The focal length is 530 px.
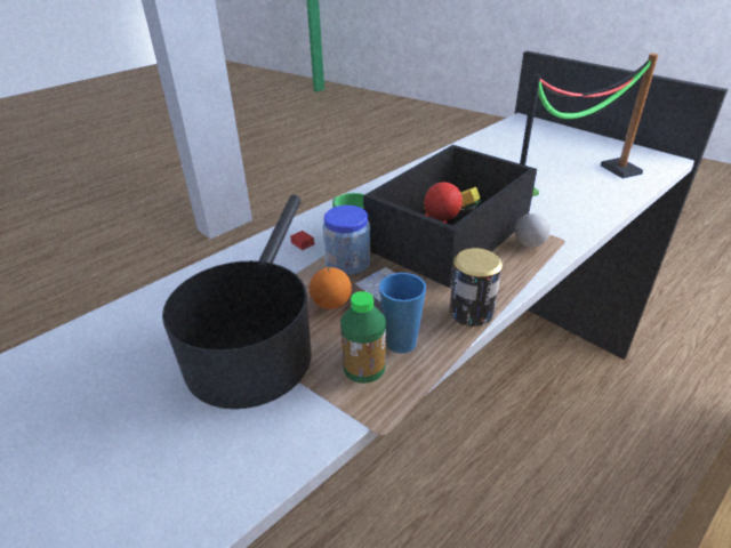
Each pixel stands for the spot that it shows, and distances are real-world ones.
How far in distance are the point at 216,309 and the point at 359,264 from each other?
26.7 cm

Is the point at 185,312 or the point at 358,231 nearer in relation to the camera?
the point at 185,312

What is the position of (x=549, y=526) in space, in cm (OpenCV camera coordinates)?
(45.7, 62.7, 131.5)

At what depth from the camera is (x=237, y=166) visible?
2352 millimetres

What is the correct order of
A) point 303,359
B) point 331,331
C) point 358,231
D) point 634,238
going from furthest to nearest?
point 634,238
point 358,231
point 331,331
point 303,359

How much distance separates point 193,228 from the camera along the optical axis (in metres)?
2.50

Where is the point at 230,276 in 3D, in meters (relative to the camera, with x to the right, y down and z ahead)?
(-0.213, 0.004, 0.836)

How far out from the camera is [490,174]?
112.2 cm

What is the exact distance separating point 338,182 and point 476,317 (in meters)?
2.11

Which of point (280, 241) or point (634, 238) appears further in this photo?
point (634, 238)

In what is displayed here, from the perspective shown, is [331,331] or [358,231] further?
[358,231]

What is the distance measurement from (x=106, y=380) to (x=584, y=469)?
1233 millimetres

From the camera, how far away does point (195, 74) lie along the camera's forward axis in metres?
2.05

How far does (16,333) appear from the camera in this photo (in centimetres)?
193.2

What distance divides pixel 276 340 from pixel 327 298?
0.623ft

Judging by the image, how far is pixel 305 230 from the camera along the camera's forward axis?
1.12 meters

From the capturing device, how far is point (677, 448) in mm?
1487

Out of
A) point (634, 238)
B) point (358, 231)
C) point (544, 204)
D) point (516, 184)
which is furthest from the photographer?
point (634, 238)

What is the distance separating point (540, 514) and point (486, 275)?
85.5 centimetres

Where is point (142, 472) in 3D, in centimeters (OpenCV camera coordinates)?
(-27.9, 24.8, 66.3)

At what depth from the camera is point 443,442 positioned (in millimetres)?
1519

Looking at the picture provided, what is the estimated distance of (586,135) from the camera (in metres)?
1.50

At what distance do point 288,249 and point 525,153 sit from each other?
56.3 cm
